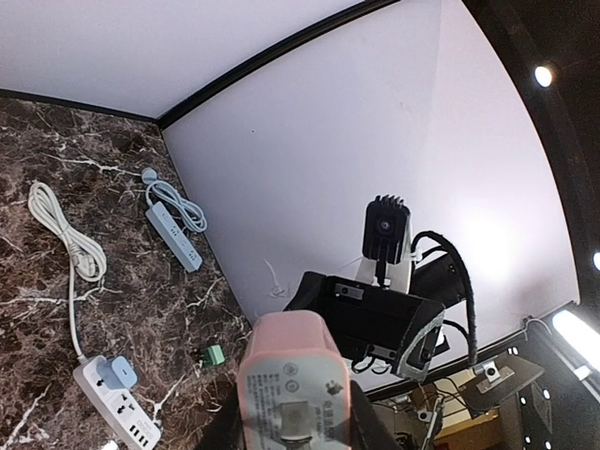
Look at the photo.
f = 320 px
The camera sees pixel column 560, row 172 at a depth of 200.6 centimeters.
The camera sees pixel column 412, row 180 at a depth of 77.0 centimeters.
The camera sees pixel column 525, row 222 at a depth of 70.5 centimeters.
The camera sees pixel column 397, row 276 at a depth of 28.6 centimeters.
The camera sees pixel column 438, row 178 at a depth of 75.3 centimeters.
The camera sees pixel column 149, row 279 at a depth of 57.9 centimeters.
